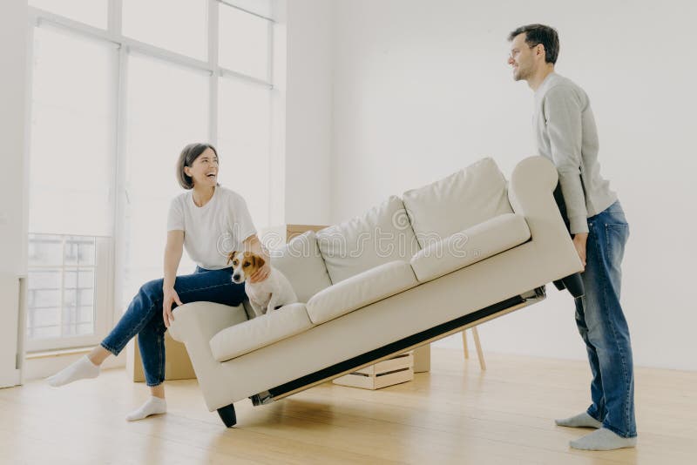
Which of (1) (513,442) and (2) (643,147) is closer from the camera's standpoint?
(1) (513,442)

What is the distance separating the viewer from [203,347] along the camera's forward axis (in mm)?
2416

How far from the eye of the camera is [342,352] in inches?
91.4

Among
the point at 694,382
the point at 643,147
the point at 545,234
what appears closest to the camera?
the point at 545,234

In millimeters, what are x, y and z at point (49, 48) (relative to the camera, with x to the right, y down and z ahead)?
(-2001, -1232, 3982)

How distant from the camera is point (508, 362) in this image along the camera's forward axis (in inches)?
166

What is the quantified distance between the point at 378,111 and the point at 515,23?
1.44m

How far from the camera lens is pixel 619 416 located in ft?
7.06

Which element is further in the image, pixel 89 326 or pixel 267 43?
pixel 267 43

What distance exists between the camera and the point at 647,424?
100 inches

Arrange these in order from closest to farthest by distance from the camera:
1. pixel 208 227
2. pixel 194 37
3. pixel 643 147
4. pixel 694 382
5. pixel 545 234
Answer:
pixel 545 234
pixel 208 227
pixel 694 382
pixel 643 147
pixel 194 37

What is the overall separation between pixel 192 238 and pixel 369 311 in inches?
38.0

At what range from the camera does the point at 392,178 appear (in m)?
5.41

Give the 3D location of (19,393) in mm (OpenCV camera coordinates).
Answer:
(-1734, 848, 3141)

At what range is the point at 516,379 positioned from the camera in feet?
11.8

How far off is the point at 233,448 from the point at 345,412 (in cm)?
70

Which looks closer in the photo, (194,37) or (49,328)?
(49,328)

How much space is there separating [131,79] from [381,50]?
90.5 inches

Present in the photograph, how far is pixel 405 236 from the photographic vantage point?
3102 mm

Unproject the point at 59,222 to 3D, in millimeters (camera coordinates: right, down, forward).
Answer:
(-1926, -67, 3973)

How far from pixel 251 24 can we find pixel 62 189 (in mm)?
2468

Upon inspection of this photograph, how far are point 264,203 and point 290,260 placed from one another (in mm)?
2572

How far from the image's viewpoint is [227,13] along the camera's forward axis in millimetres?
5371
